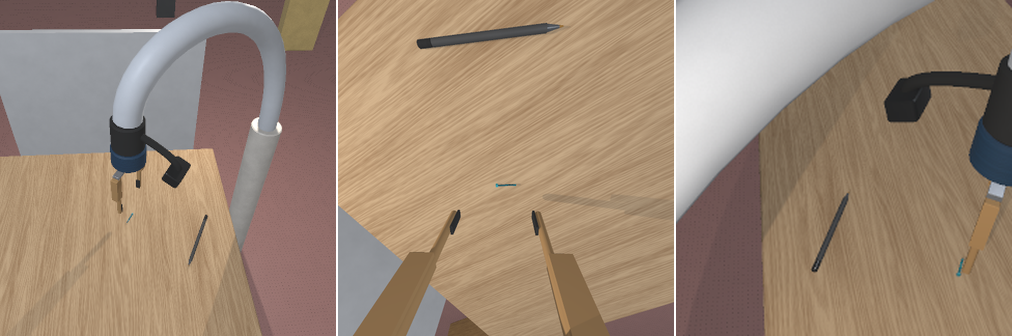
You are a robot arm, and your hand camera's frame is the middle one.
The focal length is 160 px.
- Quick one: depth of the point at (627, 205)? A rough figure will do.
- 23 cm
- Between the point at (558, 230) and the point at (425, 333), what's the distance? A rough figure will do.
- 60 cm
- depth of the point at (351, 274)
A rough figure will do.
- 42 cm
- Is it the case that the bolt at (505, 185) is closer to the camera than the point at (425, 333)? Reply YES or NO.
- YES
